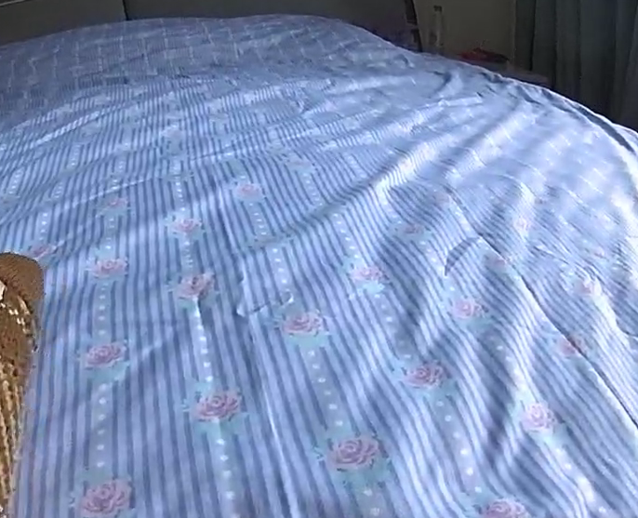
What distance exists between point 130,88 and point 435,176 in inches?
22.47

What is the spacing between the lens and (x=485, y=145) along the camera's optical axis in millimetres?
634

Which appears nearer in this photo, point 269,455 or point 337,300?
point 269,455

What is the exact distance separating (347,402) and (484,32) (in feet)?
7.804

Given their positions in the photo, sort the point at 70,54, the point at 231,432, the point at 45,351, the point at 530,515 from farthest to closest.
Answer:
the point at 70,54 > the point at 45,351 > the point at 231,432 > the point at 530,515

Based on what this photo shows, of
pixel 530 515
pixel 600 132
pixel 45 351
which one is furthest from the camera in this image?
pixel 600 132

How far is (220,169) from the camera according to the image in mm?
490

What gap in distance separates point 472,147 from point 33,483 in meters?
0.556

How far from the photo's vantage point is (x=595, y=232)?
451mm

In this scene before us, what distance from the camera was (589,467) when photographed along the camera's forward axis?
0.765 feet

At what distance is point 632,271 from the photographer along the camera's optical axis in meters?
0.398

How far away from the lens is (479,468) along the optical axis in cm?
22.9

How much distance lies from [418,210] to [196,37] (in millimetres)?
1050

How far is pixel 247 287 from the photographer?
323mm

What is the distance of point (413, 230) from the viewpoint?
0.406 meters

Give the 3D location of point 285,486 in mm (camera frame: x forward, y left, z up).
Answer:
(211, 11, -88)

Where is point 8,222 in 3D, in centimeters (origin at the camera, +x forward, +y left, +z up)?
(40.0, 23.6, 3.7)

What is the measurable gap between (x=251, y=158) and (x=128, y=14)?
53.52 inches

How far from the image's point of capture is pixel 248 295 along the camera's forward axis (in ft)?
1.042

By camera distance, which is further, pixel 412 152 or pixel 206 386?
pixel 412 152

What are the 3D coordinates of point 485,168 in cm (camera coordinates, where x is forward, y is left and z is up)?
(55.2, -16.6, 9.4)

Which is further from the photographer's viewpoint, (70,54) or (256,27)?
(256,27)

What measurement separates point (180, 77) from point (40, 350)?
0.787 meters
